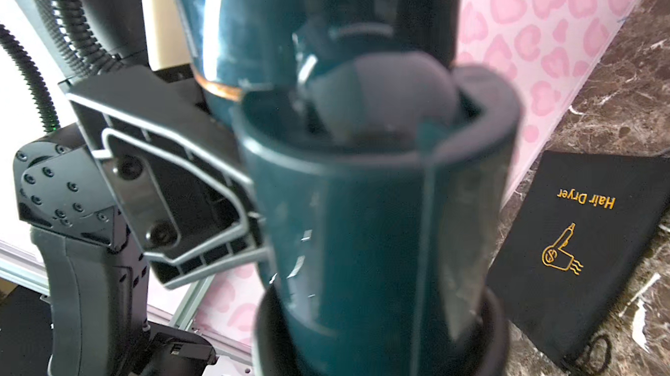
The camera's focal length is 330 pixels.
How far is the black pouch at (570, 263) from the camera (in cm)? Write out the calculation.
True size ≈ 24.8 cm
Endpoints: (537, 346), (615, 155)
Apparent size = √((615 − 537)² + (346 − 155)²) = 206 px
Distance = focal length × true size ÷ apparent size = 330 × 24.8 ÷ 206 = 39.7 cm
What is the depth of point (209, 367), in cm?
34.6
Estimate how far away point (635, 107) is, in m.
0.460
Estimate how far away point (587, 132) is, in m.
0.516
